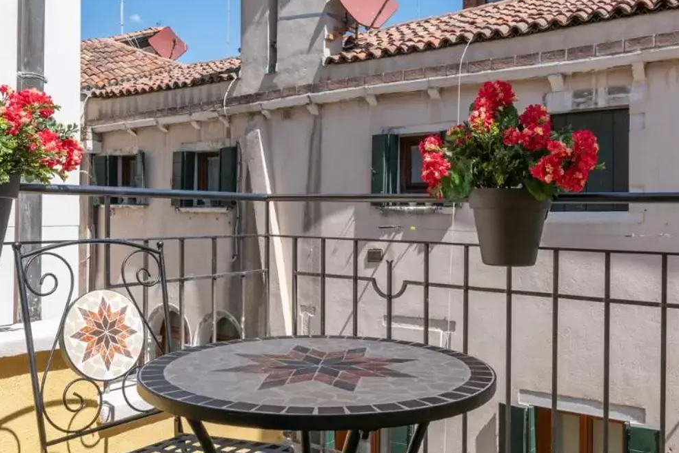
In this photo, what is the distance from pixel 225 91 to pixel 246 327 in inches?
133

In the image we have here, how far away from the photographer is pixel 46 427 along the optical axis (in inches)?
75.7

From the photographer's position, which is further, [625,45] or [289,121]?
[289,121]

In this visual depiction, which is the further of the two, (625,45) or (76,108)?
(625,45)

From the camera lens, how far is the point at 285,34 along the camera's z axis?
845cm

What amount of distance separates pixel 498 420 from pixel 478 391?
5605 mm

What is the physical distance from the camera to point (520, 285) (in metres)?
6.64

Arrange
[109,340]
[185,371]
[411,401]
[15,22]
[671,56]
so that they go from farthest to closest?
[671,56]
[15,22]
[109,340]
[185,371]
[411,401]

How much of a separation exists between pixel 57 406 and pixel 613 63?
5.74 metres

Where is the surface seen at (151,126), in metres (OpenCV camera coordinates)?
(-2.87, -1.54, 9.71)

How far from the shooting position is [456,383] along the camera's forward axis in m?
1.28

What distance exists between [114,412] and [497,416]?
16.6 ft

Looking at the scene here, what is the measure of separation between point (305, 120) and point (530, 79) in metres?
3.01

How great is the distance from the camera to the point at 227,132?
8970 mm

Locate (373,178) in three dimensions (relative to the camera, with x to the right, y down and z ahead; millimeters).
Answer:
(419, -585, 7495)

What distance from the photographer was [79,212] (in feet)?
9.66

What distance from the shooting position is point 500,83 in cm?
200

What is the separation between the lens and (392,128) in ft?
24.4

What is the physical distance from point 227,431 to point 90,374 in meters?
1.13

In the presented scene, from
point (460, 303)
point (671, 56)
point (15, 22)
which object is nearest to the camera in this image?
point (15, 22)

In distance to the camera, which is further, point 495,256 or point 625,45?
point 625,45

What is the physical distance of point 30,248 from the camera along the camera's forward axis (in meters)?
2.44

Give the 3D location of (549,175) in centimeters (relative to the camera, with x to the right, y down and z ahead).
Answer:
(60, -15, 176)
